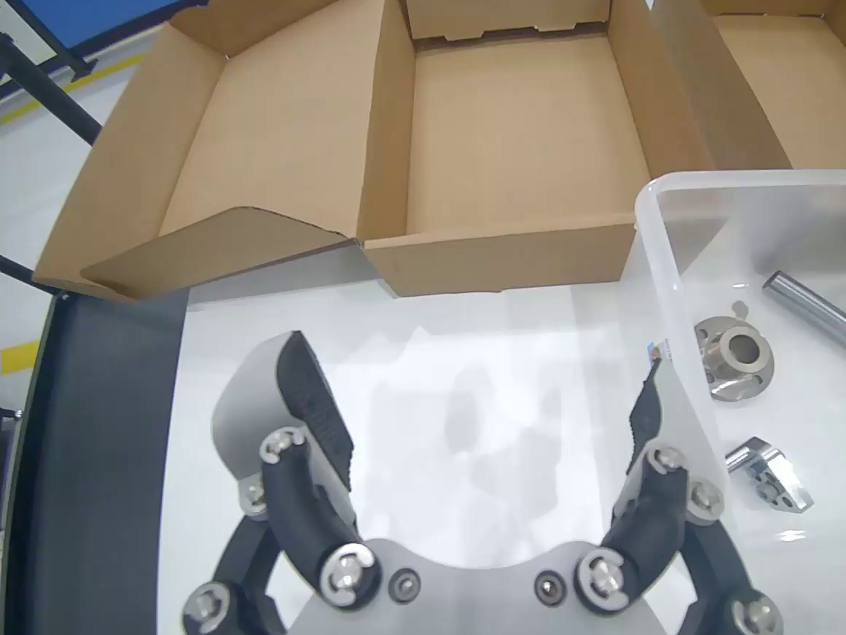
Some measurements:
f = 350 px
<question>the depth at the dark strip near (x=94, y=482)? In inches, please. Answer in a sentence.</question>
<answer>The distance from the camera to the dark strip near (x=94, y=482) is 9.9in.</answer>
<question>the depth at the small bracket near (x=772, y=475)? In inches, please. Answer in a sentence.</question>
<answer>The distance from the camera to the small bracket near (x=772, y=475) is 7.2in.</answer>
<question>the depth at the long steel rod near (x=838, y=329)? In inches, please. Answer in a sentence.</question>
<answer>The distance from the camera to the long steel rod near (x=838, y=329) is 8.2in.</answer>
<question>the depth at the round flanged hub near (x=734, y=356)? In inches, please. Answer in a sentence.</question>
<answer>The distance from the camera to the round flanged hub near (x=734, y=356) is 8.3in.</answer>
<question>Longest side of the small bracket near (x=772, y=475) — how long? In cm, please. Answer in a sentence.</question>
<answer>A ruler laid along the small bracket near (x=772, y=475) would read about 4.8cm.</answer>
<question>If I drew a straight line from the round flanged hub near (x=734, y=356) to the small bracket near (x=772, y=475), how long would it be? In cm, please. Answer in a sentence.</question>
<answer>A string stretched from the round flanged hub near (x=734, y=356) to the small bracket near (x=772, y=475) would measure 7.1cm.</answer>
